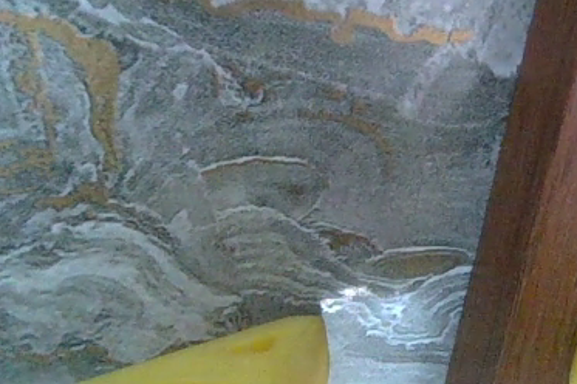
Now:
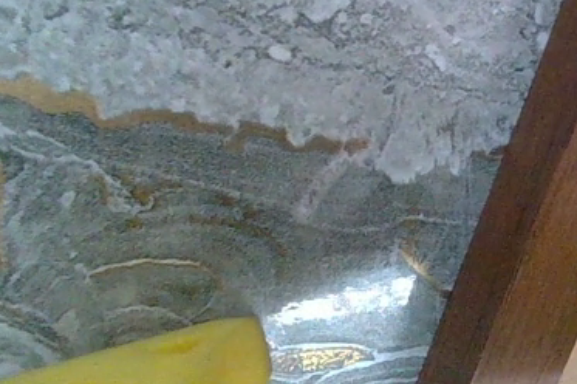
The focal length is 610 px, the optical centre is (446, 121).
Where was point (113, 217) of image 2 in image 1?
[224, 111]
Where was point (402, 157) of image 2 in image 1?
[504, 49]
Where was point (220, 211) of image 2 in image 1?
[327, 105]
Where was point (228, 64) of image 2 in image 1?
out of view
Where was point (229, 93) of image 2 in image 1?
out of view
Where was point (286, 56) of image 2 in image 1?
out of view
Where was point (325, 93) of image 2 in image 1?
out of view
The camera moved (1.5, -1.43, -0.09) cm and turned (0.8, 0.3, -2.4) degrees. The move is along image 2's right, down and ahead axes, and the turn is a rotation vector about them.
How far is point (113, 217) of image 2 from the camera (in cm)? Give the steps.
Match in image 1: (224, 111)
Lens distortion: small
With the camera's turn undone = (224, 111) rotated by (-0.8, -0.3, 2.4) degrees = (221, 110)
Shift in x = 221 − 113 = 108 px
Pixels from centre = 221 − 446 = -225 px
Depth = (focal length × move right − pixels from centre × move ahead) / shift = (610 × 1.5 − (-225) × (-0.09)) / 108 = (915 − 20.25) / 108 = 894.75 / 108 = 8.3 cm
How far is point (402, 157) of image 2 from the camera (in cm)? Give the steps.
Match in image 1: (504, 49)
Lens distortion: small
With the camera's turn undone = (504, 49) rotated by (-0.8, -0.3, 2.4) degrees = (503, 60)
Shift in x = 503 − 402 = 101 px
Pixels from centre = 503 − 446 = 57 px
Depth = (focal length × move right − pixels from centre × move ahead) / shift = (610 × 1.5 − 57 × (-0.09)) / 101 = (915 − (-5.13)) / 101 = 920.13 / 101 = 9.1 cm
